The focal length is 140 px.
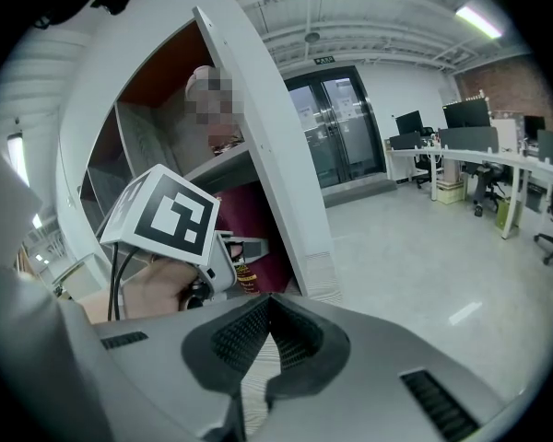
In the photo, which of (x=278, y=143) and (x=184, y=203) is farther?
(x=278, y=143)

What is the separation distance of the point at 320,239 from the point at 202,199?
30.5 cm

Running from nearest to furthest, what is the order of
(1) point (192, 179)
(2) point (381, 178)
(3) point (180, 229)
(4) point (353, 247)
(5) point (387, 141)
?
(3) point (180, 229) → (1) point (192, 179) → (4) point (353, 247) → (5) point (387, 141) → (2) point (381, 178)

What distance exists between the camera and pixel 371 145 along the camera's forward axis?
2165mm

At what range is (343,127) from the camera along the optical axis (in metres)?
2.165

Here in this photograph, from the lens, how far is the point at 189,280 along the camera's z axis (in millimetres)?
103

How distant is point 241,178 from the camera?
30.7 centimetres

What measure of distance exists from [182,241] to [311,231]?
0.989 feet

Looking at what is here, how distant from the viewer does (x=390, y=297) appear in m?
0.781

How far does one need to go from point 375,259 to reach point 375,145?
2273 mm

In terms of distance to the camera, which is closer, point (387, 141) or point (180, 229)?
point (180, 229)

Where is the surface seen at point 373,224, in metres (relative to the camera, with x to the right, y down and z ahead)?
(1.244, 0.036, 1.577)

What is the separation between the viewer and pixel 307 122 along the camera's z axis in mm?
2251

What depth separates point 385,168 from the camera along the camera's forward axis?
2187 mm

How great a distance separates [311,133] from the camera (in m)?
2.314

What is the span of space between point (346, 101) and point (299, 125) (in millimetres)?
2922

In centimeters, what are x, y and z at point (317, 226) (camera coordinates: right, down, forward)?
(10.3, 1.3, 34.0)
